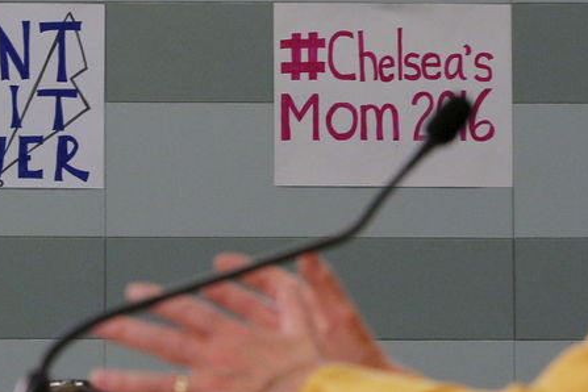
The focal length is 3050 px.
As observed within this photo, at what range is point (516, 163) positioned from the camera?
22.8 feet

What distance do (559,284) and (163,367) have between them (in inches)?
36.4

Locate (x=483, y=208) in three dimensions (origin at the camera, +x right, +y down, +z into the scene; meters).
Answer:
(0.43, 0.03, 6.93)

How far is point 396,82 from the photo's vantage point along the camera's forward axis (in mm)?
6948

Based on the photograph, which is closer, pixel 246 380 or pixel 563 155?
pixel 246 380

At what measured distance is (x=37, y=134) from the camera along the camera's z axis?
6877 mm

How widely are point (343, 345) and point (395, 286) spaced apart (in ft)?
15.7

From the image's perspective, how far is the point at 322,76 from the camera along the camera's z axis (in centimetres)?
695

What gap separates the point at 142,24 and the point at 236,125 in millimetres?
311

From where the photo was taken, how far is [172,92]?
6.89 meters

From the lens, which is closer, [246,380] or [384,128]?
[246,380]

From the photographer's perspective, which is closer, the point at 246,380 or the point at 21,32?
the point at 246,380

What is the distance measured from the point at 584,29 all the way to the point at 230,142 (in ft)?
2.82

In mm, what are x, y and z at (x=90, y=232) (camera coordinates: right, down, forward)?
(-456, 81, 6836)

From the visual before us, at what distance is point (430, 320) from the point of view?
6899 mm

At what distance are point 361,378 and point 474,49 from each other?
17.0ft

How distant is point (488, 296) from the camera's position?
691cm

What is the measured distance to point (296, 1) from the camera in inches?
273

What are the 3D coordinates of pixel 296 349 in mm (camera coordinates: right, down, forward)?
(2, 96, 1909)

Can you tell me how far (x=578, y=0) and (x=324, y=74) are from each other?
0.61 metres

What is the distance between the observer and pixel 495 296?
6.91 metres
